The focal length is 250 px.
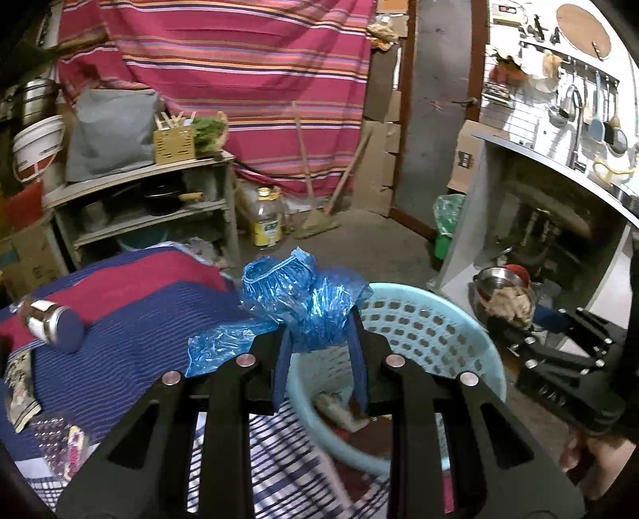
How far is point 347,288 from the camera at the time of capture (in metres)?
0.136

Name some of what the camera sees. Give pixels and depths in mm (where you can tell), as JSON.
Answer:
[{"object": "light blue perforated basket", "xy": [447, 319], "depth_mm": 305}, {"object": "crumpled blue plastic bag", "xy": [295, 294], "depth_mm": 126}, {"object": "clear blister pack", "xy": [52, 435]}, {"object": "small metal-capped jar", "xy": [49, 323]}]

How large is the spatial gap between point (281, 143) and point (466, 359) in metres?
1.379

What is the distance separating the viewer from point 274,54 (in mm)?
985

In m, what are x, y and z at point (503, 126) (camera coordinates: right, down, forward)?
(0.965, -0.670, 0.897)

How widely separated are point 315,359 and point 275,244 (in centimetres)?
105.3

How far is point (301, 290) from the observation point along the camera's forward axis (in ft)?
0.420

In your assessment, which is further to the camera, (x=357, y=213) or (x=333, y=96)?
(x=357, y=213)

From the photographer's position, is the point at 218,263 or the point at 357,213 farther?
the point at 357,213

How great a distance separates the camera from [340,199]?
173.0 cm

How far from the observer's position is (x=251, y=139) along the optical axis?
47.90 inches

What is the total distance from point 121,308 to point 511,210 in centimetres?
152.5

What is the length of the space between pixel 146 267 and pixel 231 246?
0.747 metres

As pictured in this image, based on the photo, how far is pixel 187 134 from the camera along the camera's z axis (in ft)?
2.396

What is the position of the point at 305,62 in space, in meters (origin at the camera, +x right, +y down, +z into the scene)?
(-0.081, -1.103, 1.102)

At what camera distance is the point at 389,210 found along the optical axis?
176.7 cm

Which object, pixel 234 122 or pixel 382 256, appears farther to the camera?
pixel 382 256

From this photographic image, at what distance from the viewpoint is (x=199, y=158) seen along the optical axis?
77.5 cm
